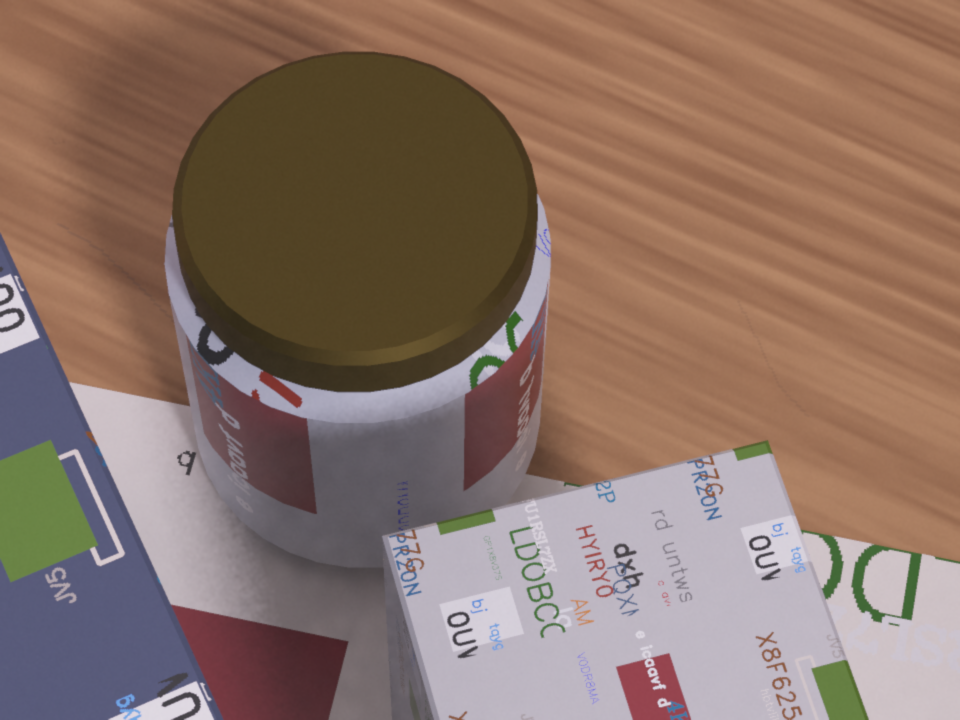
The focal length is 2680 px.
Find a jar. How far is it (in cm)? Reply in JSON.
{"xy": [359, 302], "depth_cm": 50.2}
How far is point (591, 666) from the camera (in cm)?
42.3
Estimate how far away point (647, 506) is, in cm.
43.6
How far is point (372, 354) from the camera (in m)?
0.497
